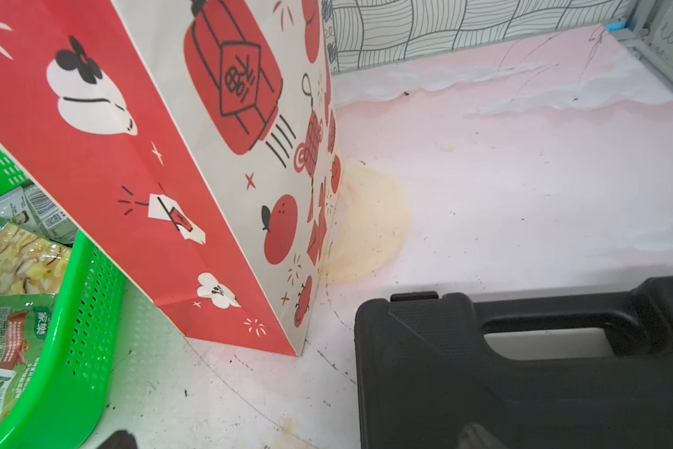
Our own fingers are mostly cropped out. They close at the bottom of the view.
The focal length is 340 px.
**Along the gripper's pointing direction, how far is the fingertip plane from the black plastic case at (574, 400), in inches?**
2.1 in.

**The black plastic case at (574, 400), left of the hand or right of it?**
Right.

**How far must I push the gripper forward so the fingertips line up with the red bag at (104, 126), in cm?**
10.2 cm.

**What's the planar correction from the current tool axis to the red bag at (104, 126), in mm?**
Left by 89 mm; up by 65 mm.

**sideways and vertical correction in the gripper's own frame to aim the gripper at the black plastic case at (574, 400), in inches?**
Right by 5.2 in; down by 1.7 in.

